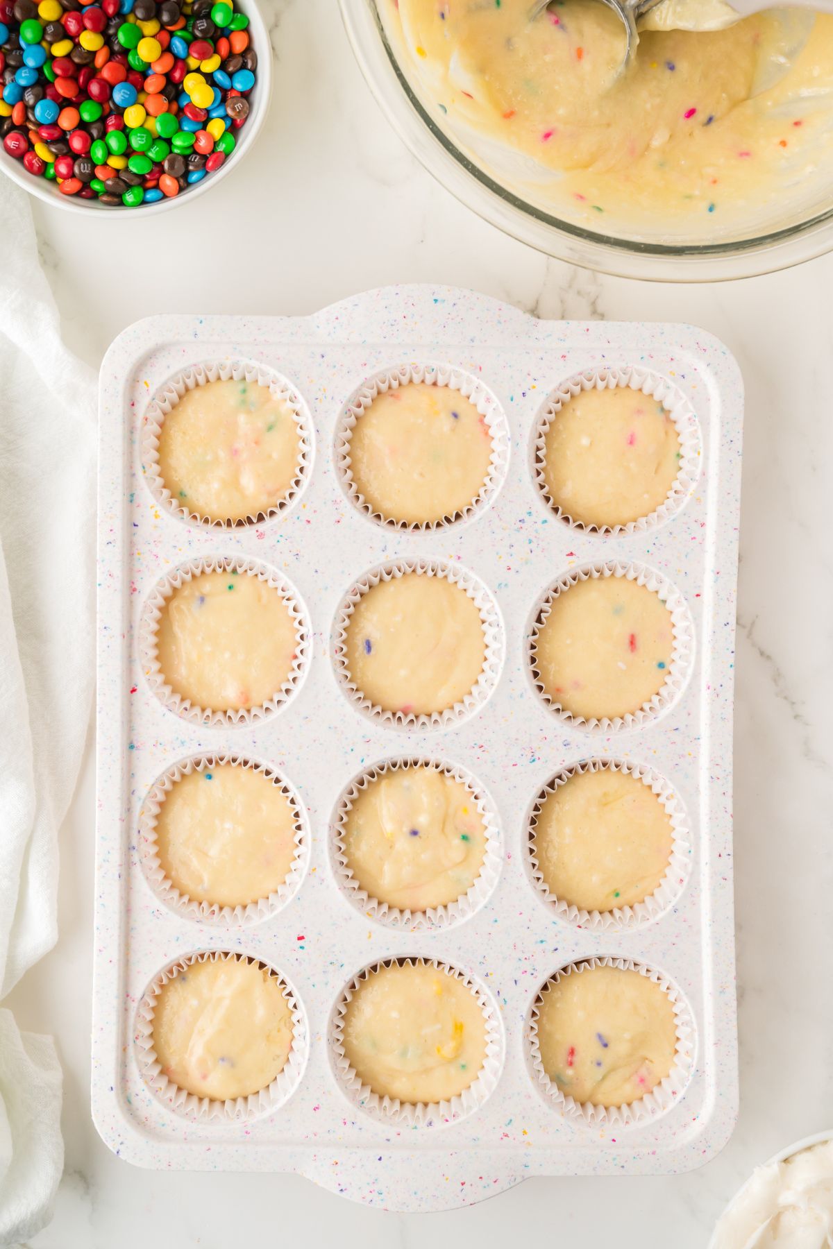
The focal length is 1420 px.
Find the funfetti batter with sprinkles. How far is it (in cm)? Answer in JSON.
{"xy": [606, 1034], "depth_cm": 59.0}
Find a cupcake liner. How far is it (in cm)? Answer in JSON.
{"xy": [214, 907], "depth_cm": 58.8}
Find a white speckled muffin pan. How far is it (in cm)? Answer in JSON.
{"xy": [461, 742], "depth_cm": 58.2}
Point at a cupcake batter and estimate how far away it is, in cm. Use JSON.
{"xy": [223, 1028], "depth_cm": 58.5}
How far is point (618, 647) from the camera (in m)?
0.591
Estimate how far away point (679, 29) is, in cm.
49.3
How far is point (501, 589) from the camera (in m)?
0.581
